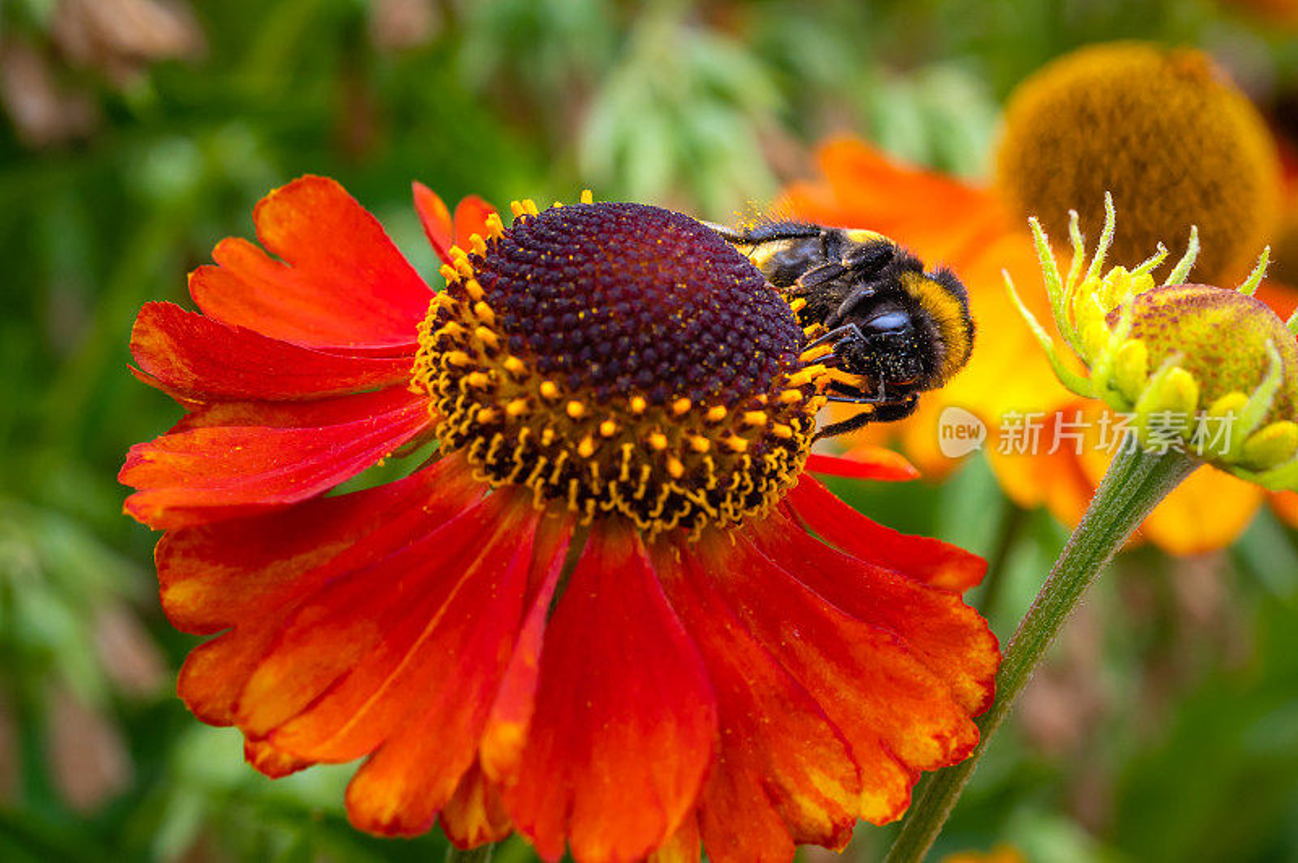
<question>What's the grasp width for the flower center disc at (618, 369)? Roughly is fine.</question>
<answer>Around 2 cm across.</answer>
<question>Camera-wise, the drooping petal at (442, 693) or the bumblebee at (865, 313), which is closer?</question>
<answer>I'd say the drooping petal.</answer>
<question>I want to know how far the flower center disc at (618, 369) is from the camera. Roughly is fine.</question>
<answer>I'd estimate 9 cm.</answer>
